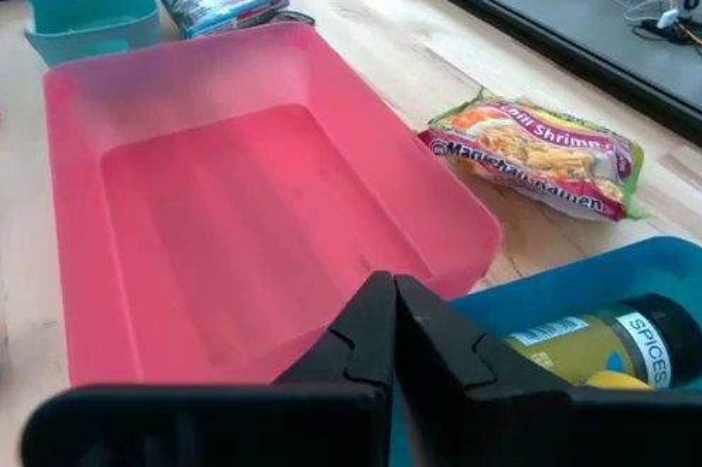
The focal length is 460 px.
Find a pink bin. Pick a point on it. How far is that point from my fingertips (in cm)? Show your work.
Where the fingertips would meet: at (395, 294), depth ~ 10.9 cm
Pink bin: at (252, 188), depth ~ 32.6 cm
Forward = object depth - fingertip depth = 32.6 - 10.9 = 21.7 cm
Right of the fingertips ~ -8.0 cm
Down from the fingertips ~ -3.8 cm
Total distance = sqrt(forward**2 + right**2 + down**2) = sqrt(21.7**2 + (-8.0)**2 + (-3.8)**2) = 23.4 cm
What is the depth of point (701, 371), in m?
0.21
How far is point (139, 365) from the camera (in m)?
0.23
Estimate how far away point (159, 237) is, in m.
0.29
